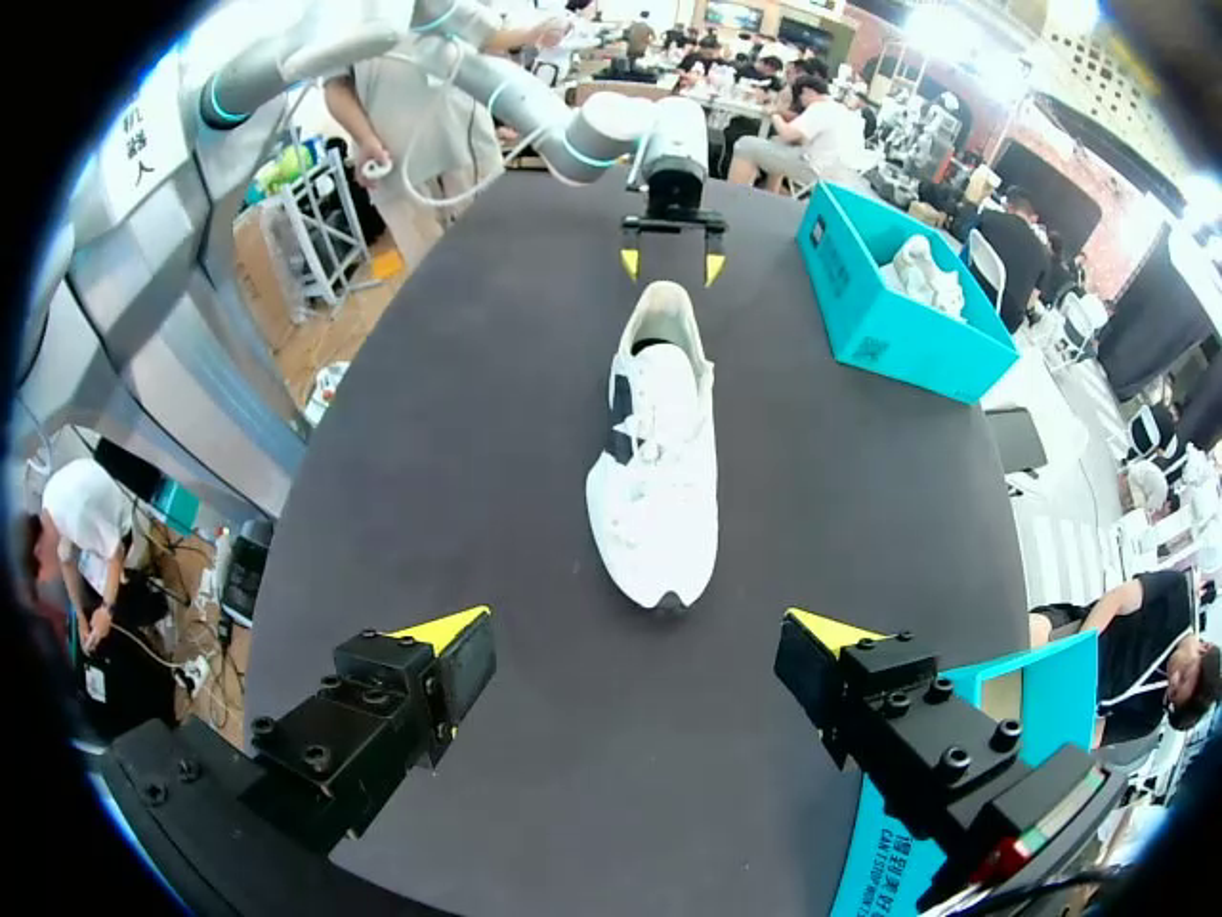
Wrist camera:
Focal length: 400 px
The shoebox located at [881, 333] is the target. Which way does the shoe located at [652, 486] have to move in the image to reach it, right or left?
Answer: right
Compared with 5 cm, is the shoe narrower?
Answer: no
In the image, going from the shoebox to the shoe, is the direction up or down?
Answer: down
